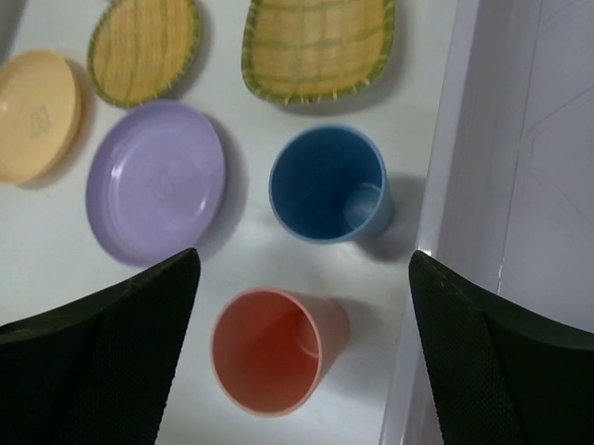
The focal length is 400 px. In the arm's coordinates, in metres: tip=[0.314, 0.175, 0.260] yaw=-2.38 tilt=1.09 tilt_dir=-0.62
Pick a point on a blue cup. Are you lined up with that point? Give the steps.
Blue cup: pixel (328, 183)
Going straight down, the gripper lands at: (400, 272)
Gap right in the picture ≈ -0.057 m
Gap up in the picture ≈ 0.079 m
Picture right, in the arm's axes = (cos(yaw), sin(yaw)) = (cos(-2.38), sin(-2.38)) = (-0.724, -0.690)
Picture up, in the arm's axes = (-sin(yaw), cos(yaw)) = (0.690, -0.724)
Move = gap right × picture right + gap up × picture up = -0.057 × (-0.724, -0.690) + 0.079 × (0.690, -0.724) = (0.096, -0.018) m
Target = tip + move = (0.314, 0.175) + (0.096, -0.018) = (0.410, 0.157) m
Distance to move = √(0.096² + (-0.018)²) = 0.098 m
Lined up (within 0.02 m)? 0.098 ≥ 0.02, so no
